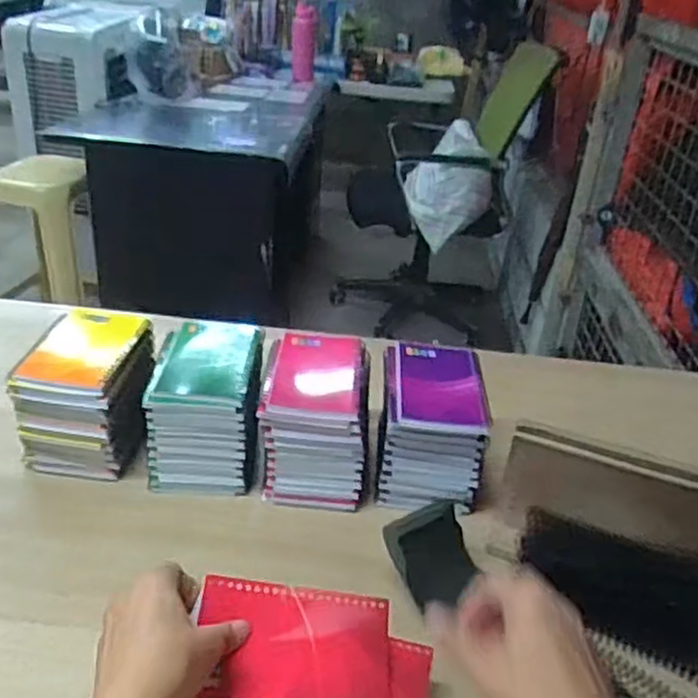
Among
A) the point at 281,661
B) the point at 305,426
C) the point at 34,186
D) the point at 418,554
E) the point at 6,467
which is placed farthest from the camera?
the point at 34,186

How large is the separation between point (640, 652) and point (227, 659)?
347 mm

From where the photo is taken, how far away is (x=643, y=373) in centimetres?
102.7

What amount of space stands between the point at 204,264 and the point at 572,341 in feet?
4.434

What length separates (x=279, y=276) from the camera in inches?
112.61

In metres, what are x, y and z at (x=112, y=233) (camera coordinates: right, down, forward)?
(-0.886, -0.433, 2.670)

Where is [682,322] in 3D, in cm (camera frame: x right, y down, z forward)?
(69.6, -5.6, 148.8)

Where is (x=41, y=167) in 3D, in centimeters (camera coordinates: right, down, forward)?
(-111.0, -65.4, 256.8)

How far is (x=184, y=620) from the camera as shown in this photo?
0.431m

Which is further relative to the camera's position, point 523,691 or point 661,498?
point 661,498

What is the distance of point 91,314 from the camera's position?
2.543 feet

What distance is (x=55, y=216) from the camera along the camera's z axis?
264.1 cm

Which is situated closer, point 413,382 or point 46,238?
point 413,382

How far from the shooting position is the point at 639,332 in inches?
66.73

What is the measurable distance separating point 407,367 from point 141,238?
213.9 centimetres

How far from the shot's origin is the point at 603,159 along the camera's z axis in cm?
208.3

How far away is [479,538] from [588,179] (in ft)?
5.701

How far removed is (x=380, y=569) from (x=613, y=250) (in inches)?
62.67

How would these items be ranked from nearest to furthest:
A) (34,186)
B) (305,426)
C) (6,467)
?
(305,426), (6,467), (34,186)

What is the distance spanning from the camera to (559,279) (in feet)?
7.949

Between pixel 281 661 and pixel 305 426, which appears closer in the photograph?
pixel 281 661

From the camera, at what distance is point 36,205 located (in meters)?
2.581

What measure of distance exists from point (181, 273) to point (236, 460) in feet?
6.896
